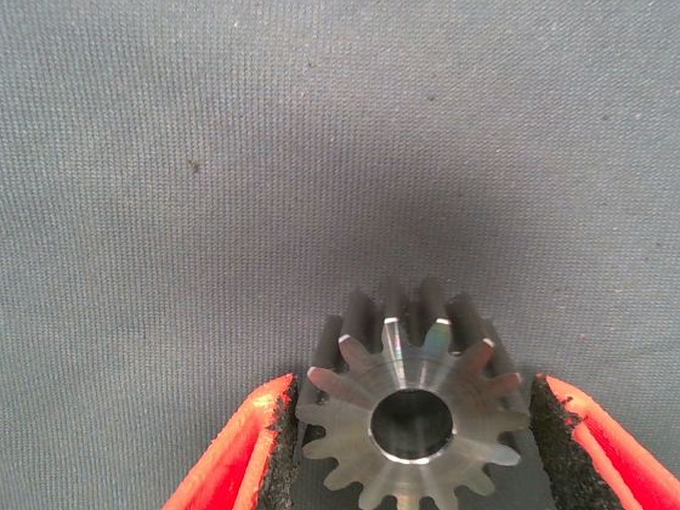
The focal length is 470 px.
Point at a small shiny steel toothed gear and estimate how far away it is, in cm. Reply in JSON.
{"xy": [412, 387], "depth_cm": 8.0}
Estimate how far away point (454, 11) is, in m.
0.09
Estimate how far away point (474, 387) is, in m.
0.08
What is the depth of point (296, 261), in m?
0.10
